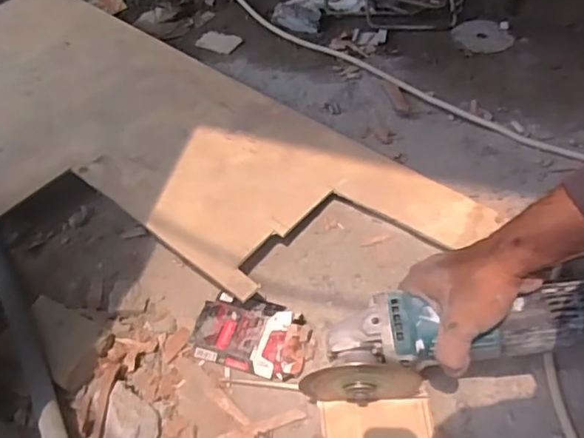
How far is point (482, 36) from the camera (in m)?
0.940
